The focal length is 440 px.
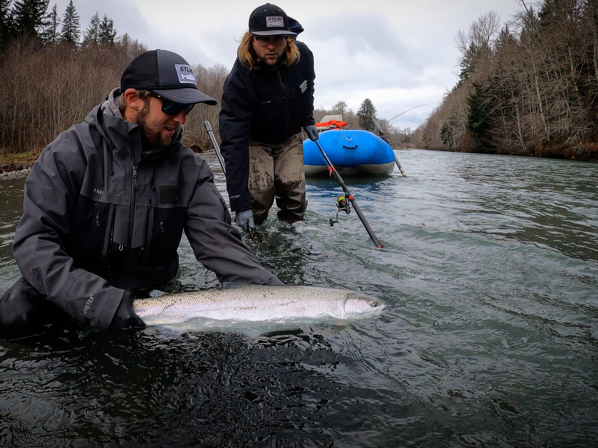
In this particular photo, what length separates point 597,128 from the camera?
1082 inches

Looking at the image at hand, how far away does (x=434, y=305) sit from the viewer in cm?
364

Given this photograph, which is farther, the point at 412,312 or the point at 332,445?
the point at 412,312

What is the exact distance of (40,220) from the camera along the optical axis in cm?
257

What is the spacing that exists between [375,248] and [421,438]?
3.41m

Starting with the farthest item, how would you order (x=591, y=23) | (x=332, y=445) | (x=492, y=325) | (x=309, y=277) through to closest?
(x=591, y=23) → (x=309, y=277) → (x=492, y=325) → (x=332, y=445)

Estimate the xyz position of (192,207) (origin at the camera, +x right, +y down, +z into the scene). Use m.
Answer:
(-0.80, -0.12, 3.21)

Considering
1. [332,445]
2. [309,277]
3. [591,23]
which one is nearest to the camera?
[332,445]

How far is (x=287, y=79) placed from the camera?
5062 mm

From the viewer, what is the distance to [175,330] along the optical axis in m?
2.68

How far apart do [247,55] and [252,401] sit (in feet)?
12.0

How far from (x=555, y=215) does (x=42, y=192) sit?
7.72 m

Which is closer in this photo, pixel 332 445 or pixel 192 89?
pixel 332 445

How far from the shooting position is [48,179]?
2659mm

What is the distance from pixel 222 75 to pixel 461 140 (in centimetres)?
2856

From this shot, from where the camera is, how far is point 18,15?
3798 cm

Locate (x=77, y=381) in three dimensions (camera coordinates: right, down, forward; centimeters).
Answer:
(-125, 89, 241)

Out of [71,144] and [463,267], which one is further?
[463,267]

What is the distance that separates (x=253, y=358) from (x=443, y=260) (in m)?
2.94

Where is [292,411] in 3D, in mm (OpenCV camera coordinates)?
(-33, 977, 2268)

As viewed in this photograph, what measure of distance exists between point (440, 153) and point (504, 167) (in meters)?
21.1

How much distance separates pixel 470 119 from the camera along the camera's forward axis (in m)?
42.9

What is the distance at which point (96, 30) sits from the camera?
5639 centimetres
